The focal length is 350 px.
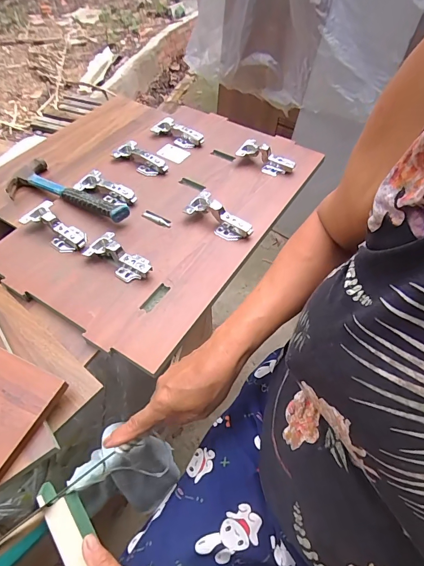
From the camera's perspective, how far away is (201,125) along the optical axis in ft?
2.506

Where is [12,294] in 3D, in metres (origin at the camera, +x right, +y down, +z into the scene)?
(-0.296, 0.017, 0.529)

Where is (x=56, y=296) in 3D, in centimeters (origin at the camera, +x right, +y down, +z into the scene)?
(-22.7, 2.1, 51.8)

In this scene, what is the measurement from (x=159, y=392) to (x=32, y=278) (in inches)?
11.86

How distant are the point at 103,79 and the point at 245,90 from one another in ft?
4.046

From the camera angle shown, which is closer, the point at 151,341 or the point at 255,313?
the point at 255,313

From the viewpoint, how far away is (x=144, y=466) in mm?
418

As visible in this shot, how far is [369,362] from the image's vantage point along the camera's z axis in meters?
0.225

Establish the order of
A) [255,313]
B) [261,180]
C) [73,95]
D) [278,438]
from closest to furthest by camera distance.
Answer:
[278,438]
[255,313]
[261,180]
[73,95]

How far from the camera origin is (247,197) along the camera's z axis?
642 millimetres

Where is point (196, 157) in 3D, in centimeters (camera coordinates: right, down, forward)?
(-3.0, -25.2, 71.8)

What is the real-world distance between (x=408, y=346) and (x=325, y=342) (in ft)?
0.190

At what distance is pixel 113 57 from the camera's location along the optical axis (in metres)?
2.190

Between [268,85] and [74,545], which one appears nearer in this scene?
[74,545]

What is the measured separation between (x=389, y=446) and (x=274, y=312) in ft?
0.587

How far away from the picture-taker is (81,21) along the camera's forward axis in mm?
2318

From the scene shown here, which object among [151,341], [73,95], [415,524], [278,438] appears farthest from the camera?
[73,95]

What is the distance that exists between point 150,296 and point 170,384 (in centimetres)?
18.8

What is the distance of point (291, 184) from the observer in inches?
26.14

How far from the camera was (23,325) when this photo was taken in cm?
50.1

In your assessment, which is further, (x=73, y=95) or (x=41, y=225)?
(x=73, y=95)

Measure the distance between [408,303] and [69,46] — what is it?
8.816 ft

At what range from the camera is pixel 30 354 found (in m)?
0.470
